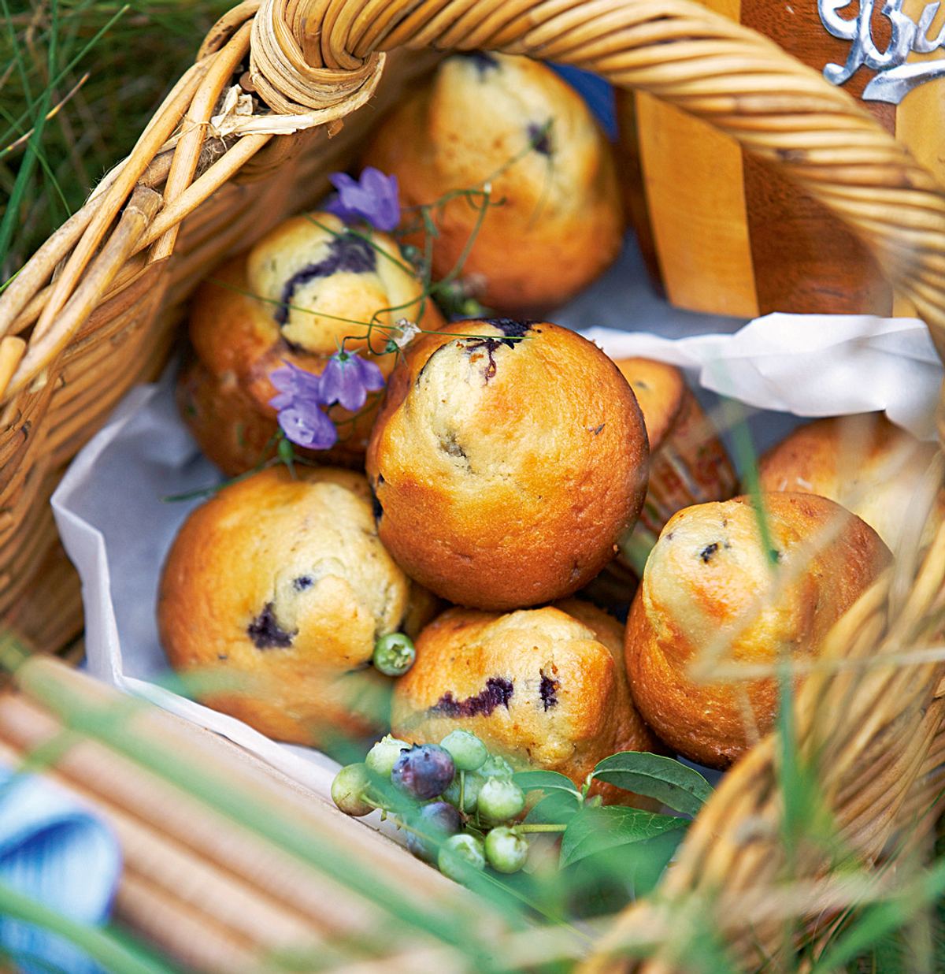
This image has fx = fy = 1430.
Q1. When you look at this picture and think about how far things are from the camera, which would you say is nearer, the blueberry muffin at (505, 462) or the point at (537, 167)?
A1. the blueberry muffin at (505, 462)

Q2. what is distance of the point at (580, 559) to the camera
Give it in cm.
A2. 37.5 cm

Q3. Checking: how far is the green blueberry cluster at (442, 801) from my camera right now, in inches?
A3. 13.5 in

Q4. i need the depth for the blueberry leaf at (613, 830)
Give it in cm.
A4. 33.8 cm

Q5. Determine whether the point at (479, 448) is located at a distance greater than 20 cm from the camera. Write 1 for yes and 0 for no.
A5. 1

